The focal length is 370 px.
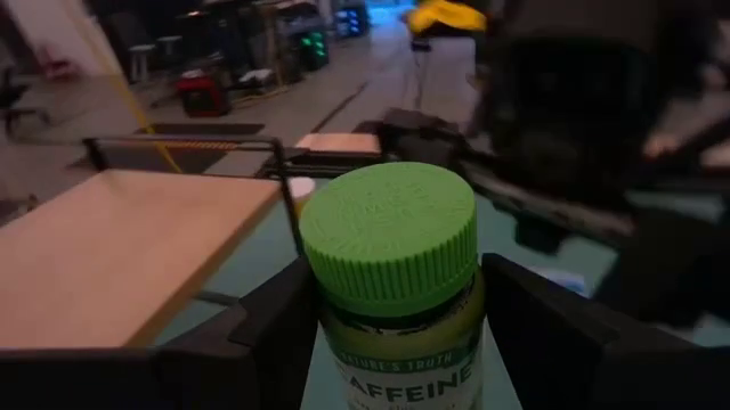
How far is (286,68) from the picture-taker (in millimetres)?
4053

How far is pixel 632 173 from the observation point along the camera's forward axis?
0.146 metres

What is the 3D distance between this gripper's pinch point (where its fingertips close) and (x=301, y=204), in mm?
318

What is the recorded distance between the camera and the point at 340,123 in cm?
294.9

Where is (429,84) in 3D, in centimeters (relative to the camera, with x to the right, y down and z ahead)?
(57.7, -116.3, 347.0)

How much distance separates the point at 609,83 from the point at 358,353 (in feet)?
0.422

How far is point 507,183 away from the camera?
17.1cm

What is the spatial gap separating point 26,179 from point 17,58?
2.524 meters

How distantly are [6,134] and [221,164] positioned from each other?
2783 mm

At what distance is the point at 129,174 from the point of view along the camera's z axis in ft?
1.062

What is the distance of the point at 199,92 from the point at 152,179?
145.80 inches

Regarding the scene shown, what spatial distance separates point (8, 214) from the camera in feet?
7.645

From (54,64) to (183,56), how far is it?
6.464 ft

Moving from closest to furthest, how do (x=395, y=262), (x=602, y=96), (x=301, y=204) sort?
(x=395, y=262)
(x=602, y=96)
(x=301, y=204)

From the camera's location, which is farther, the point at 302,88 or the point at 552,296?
the point at 302,88

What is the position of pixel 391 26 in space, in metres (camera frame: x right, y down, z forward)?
(0.342, -2.619, 5.299)

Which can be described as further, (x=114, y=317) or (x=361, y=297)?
(x=114, y=317)

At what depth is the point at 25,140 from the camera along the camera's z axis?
351.7 cm

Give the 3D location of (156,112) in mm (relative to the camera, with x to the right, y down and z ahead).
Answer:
(-2232, -1016, 3870)

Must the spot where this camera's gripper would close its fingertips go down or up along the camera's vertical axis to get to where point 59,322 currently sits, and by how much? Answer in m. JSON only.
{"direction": "down", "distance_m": 0.038}

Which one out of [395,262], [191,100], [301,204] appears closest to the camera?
[395,262]

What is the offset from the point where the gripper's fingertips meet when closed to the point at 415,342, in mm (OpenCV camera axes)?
(0, 10, -30)

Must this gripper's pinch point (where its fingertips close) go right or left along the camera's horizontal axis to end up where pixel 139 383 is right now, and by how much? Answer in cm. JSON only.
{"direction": "left", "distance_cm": 3.3}

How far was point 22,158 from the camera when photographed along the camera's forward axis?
3.216m

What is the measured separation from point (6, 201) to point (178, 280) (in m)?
3.372

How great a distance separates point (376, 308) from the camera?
76mm

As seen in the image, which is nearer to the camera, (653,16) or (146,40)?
(653,16)
